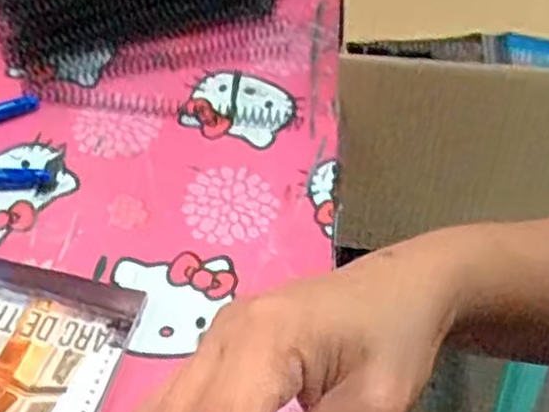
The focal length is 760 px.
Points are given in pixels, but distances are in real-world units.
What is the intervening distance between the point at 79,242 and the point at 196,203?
0.266 ft

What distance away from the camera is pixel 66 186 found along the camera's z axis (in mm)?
509

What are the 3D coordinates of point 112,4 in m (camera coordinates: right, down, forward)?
(-0.130, -0.161, 0.614)

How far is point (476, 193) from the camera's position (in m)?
0.597

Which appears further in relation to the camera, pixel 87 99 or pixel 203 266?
pixel 87 99

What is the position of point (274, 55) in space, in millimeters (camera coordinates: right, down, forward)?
(0, -118, 605)

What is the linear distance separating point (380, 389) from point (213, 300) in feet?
0.762

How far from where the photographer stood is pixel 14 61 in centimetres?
59.4

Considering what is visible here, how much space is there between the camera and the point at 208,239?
19.14 inches

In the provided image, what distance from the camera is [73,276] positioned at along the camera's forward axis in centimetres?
45.6

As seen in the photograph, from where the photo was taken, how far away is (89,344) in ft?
1.384

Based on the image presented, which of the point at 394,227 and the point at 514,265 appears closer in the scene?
the point at 514,265

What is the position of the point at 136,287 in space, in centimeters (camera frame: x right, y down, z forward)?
(-8.4, 5.0, 45.9)

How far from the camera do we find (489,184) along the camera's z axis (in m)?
0.591

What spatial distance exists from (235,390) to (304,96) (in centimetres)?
39.2

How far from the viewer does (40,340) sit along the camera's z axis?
1.391 ft

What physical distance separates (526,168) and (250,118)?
8.35 inches

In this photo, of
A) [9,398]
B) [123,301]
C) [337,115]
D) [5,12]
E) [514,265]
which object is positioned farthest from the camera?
[5,12]

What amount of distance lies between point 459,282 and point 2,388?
260 millimetres

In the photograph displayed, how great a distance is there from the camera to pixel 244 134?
0.549 meters

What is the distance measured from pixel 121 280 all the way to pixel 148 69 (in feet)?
0.651

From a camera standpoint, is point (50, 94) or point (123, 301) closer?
point (123, 301)

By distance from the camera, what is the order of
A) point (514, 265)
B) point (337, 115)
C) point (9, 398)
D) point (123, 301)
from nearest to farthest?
point (514, 265), point (9, 398), point (123, 301), point (337, 115)
